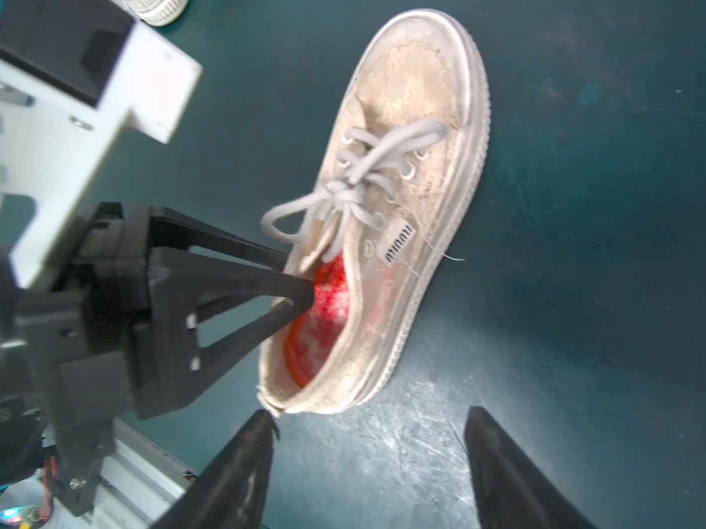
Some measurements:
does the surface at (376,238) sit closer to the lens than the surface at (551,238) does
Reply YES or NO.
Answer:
YES
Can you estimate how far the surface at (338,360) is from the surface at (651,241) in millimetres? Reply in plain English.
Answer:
Around 188 millimeters, point to point.
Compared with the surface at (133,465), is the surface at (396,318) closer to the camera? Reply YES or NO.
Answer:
YES
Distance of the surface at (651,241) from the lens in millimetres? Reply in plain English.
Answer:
Somewhere near 166 millimeters.
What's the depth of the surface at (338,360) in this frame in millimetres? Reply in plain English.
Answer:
It's roughly 151 millimeters from the lens.
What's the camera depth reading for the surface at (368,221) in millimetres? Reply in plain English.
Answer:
It's roughly 150 millimeters from the lens.
